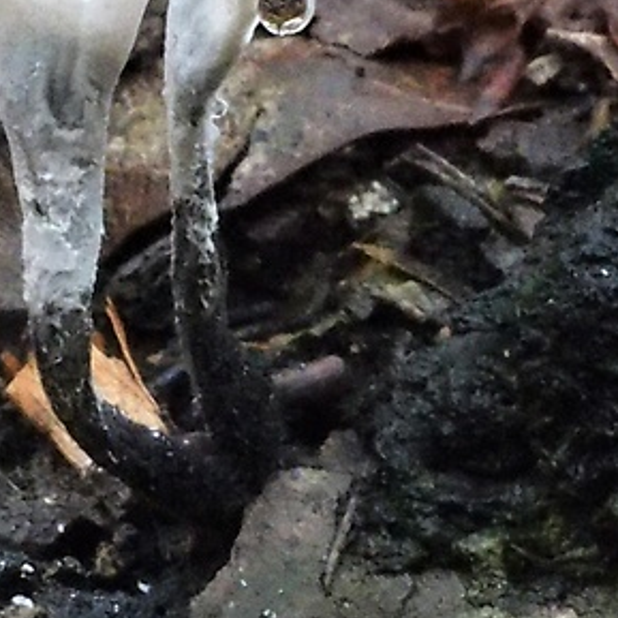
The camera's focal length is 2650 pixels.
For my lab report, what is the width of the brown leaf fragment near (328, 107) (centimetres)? 0.7 centimetres
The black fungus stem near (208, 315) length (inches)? 0.6 inches
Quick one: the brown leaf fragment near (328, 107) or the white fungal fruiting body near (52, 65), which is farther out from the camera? The brown leaf fragment
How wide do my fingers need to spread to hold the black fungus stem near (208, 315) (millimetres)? 2 millimetres
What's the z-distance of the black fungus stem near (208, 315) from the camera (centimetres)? 11.4 centimetres
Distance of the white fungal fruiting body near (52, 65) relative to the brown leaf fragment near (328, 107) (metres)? 0.028 metres
